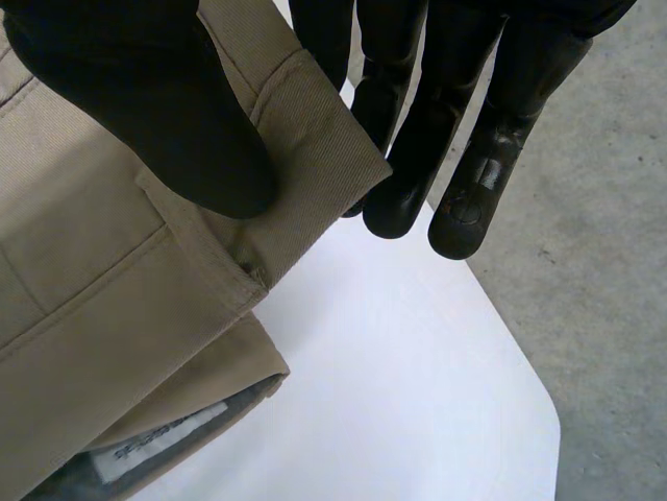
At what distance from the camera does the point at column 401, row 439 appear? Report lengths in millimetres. 342 millimeters from the camera.
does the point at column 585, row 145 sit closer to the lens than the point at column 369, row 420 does No
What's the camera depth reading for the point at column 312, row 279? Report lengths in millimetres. 361 millimeters from the camera.
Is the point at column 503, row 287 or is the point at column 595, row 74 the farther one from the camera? That's the point at column 503, row 287.
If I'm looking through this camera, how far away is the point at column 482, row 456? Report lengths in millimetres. Depth: 420 millimeters.
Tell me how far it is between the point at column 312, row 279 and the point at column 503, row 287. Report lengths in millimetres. I'd say 400 millimeters.
